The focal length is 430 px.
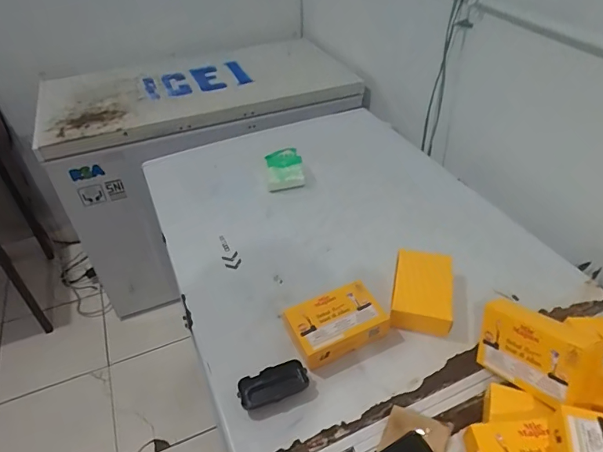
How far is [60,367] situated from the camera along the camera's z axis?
192.7cm

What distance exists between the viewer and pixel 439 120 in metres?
1.339

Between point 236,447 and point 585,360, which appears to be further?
point 236,447

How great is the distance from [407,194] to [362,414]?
2.136 feet

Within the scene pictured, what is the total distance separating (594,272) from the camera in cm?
95.1

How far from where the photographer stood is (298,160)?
116.0cm

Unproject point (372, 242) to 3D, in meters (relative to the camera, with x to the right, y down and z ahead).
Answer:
(0.185, 0.043, 1.128)

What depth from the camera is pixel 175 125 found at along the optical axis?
1.590 meters

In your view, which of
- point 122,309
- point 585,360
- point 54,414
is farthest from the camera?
point 122,309

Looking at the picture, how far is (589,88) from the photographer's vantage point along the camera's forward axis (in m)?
1.134

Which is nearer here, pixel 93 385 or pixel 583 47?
pixel 583 47

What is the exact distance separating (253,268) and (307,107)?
886mm

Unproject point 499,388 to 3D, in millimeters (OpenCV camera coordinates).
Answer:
(297, 244, 650)

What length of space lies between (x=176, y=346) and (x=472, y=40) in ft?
5.319

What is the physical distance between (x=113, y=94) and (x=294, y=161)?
108.3cm

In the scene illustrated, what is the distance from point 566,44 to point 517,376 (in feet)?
2.914

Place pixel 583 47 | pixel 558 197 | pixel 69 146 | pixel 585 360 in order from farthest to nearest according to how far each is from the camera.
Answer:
1. pixel 69 146
2. pixel 558 197
3. pixel 583 47
4. pixel 585 360

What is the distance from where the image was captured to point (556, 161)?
1.237m

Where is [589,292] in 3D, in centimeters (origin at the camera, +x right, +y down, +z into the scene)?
(58.0, 13.5, 87.3)

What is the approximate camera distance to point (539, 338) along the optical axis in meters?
0.621

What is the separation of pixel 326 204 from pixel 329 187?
0.160ft

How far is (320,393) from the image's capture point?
0.700 metres

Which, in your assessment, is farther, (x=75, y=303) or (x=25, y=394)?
(x=75, y=303)
